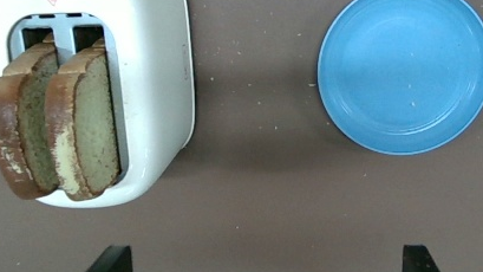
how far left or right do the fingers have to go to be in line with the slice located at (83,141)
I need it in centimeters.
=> 14.5cm left, more or less.
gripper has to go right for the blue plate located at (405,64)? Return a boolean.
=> True
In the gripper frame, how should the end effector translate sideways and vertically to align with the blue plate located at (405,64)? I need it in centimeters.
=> The gripper should go 13.5cm right and 5.0cm up.
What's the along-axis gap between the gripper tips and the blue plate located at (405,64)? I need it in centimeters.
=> Estimated 37.3cm.
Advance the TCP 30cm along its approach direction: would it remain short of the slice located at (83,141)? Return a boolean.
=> False
